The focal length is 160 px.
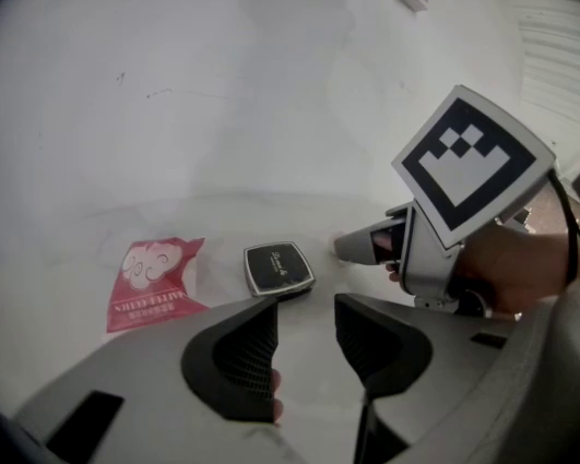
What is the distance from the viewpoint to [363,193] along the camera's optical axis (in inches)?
16.68

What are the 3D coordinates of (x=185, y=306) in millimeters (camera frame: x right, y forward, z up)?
(-82, 114, -60)

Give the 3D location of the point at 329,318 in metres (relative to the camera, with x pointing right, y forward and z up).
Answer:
(0.038, 0.150, -0.085)

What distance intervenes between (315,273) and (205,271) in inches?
4.78

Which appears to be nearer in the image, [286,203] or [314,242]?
[314,242]

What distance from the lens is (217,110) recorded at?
0.691 feet

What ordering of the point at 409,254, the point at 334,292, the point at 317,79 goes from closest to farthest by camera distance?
the point at 409,254 < the point at 334,292 < the point at 317,79

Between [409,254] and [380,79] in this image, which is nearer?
[409,254]

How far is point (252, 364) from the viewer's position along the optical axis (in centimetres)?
7.5

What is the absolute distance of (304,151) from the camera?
12.03 inches

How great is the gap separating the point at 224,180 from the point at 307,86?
9.11 inches

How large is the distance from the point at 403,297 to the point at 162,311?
10.04 inches

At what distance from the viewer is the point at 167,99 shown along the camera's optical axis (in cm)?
17.0

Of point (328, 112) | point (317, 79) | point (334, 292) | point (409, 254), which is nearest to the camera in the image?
point (409, 254)

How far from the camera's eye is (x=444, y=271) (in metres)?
0.07

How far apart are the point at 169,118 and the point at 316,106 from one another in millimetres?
256

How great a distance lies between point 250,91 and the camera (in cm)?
20.7

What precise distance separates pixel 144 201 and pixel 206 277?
21.0 centimetres

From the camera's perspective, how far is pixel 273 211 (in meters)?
0.28

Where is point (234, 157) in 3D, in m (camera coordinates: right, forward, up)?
(-0.101, 0.269, 0.132)

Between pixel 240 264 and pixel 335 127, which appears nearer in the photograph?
pixel 240 264

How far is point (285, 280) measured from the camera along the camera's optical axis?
155mm

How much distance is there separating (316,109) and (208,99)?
19.3 centimetres
